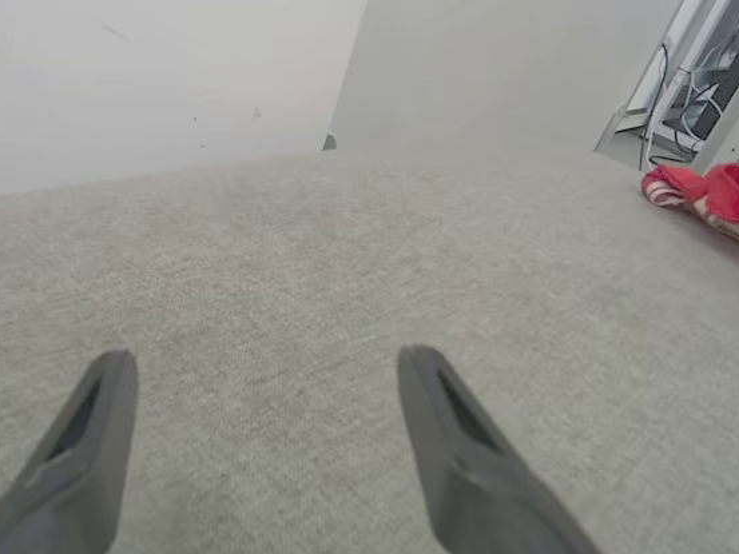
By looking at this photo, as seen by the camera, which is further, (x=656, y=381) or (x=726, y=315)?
(x=726, y=315)

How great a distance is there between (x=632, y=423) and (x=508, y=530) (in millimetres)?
149

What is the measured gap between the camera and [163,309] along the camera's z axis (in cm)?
19.0

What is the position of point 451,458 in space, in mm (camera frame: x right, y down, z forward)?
(9, 21, 78)

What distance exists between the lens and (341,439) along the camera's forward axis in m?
0.163

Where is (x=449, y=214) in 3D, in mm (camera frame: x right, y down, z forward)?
(37, -30, 319)

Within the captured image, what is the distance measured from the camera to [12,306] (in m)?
0.174

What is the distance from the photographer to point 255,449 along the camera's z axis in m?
0.153

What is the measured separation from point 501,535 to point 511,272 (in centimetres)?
20.8

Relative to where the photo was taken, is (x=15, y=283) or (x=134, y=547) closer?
(x=134, y=547)

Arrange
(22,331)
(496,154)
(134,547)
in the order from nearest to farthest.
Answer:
(134,547) → (22,331) → (496,154)

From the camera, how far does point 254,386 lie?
0.171 metres

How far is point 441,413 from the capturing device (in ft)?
0.282

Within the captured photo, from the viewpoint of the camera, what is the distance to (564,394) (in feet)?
0.679

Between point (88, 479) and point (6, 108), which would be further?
point (6, 108)

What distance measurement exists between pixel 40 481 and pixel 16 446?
0.239 feet

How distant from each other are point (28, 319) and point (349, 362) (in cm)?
9.1

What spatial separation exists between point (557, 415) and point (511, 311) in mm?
53

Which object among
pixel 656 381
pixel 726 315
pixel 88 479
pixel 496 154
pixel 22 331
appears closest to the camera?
pixel 88 479

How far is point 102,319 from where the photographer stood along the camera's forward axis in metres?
0.178

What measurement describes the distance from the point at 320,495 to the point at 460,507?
0.248 ft

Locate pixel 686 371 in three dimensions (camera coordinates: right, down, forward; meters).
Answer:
(0.108, 0.033, 0.243)

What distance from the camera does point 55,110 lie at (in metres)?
0.391
